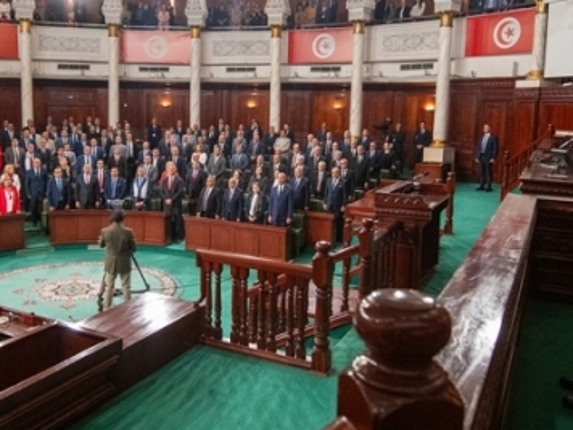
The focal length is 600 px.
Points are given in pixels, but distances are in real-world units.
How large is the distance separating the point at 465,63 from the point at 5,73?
43.4 ft

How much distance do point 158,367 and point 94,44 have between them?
16.6 meters

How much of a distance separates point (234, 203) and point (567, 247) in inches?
273

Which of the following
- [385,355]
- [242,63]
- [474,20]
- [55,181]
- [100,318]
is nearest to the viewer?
[385,355]

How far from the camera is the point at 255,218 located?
32.8ft

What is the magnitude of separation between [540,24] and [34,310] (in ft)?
40.1

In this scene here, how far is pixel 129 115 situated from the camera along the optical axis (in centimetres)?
1967

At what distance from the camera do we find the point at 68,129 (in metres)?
16.1

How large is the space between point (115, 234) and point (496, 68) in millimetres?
11546

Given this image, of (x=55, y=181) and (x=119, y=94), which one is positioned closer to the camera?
(x=55, y=181)

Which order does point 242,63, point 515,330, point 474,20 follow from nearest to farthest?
point 515,330 → point 474,20 → point 242,63

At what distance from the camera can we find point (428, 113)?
17306 millimetres

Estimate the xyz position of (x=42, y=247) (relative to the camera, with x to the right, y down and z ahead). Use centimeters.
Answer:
(-453, 60, 1108)

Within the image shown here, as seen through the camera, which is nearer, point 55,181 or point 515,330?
point 515,330

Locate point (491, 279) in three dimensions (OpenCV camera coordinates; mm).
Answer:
(693, 217, 2011)

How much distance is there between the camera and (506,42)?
48.6 ft

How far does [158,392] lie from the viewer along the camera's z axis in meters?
3.61

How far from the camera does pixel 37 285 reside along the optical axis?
29.5 ft

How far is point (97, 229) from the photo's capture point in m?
11.2

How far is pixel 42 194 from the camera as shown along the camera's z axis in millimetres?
11868

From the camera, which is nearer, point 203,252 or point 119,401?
point 119,401

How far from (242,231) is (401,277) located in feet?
16.1

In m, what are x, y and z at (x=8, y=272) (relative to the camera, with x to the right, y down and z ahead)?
(-4.47, 0.93, 9.61)
